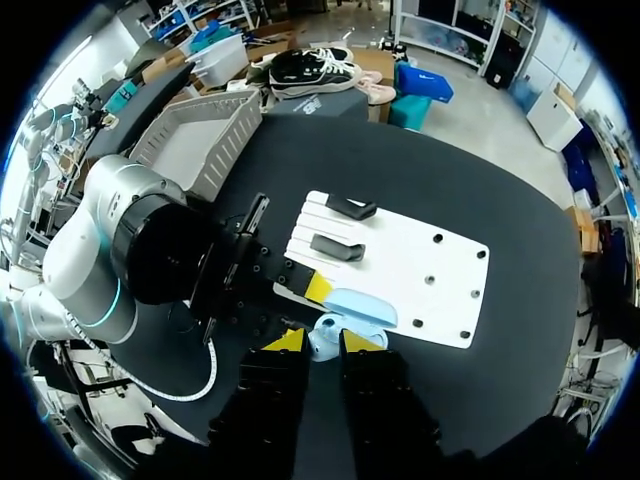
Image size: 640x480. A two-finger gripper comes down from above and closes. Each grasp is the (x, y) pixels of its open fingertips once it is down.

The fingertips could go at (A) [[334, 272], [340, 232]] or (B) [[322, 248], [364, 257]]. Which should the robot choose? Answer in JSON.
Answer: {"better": "A", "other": "finger_hits_object"}

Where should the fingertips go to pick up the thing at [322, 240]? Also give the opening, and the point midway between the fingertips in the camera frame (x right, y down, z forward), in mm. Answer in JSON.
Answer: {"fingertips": [[332, 266], [342, 237]], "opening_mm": 42, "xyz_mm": [18, 1, 276]}

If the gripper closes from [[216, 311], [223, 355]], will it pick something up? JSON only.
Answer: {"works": true}

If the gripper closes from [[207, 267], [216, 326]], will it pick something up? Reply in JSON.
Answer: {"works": false, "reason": "finger_hits_object"}

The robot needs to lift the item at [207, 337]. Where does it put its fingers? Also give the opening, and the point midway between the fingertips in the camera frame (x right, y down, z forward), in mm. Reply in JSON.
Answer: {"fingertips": [[216, 316], [225, 352]], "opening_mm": 36, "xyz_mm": [-98, 79, 172]}

